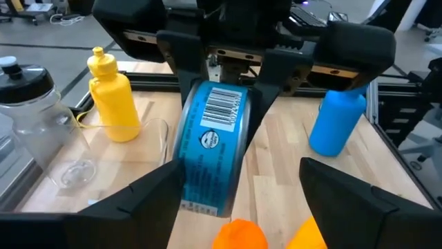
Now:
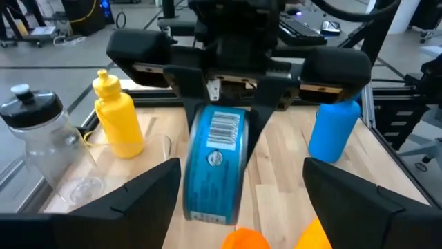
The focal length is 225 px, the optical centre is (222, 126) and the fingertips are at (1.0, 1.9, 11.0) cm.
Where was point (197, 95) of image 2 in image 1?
[194, 69]
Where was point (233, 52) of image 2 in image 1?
[238, 20]
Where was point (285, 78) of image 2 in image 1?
[296, 53]
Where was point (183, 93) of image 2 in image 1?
[178, 65]
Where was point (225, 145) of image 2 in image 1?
[222, 125]
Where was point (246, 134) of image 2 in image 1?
[247, 115]
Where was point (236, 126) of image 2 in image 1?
[237, 105]
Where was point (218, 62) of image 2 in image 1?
[220, 32]
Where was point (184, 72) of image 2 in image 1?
[180, 41]
